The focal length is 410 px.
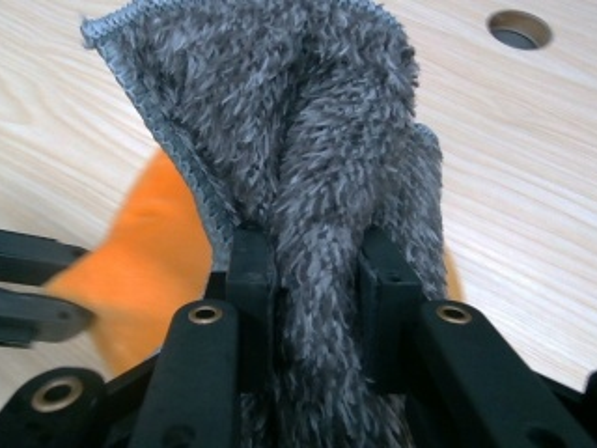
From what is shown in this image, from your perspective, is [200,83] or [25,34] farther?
[25,34]

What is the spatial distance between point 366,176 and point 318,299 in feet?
0.101

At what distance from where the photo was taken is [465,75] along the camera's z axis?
30.4 centimetres

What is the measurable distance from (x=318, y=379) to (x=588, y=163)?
27.3cm

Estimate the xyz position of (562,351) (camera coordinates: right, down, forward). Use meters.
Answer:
(0.131, 0.064, 0.211)

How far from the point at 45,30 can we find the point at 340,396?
36.2 centimetres

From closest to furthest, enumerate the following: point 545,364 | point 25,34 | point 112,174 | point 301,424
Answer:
1. point 301,424
2. point 545,364
3. point 112,174
4. point 25,34

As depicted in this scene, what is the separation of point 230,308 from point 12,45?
0.345 metres

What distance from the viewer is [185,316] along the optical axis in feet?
0.226

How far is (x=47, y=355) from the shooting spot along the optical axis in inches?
7.58

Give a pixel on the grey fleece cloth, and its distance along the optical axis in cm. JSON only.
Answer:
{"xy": [314, 120], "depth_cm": 9.7}

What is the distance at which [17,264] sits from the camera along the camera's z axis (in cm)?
13.5

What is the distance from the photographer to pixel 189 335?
0.064m

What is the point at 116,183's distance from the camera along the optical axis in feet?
0.797

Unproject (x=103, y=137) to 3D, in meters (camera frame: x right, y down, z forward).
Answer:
(-0.129, -0.058, 0.260)

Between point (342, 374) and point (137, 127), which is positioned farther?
point (137, 127)

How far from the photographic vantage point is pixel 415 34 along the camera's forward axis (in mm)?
324

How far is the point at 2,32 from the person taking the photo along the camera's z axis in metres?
0.304
